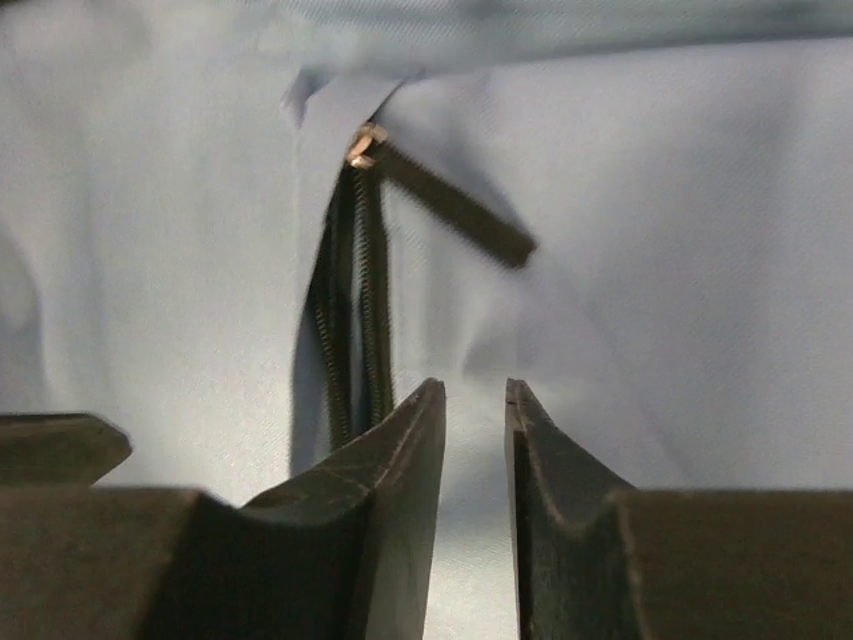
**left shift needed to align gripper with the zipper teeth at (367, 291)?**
yep

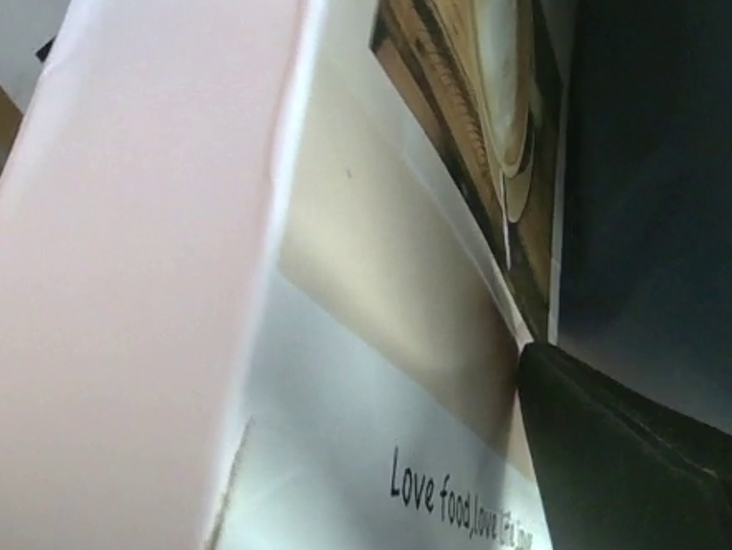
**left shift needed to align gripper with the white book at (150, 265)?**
yep

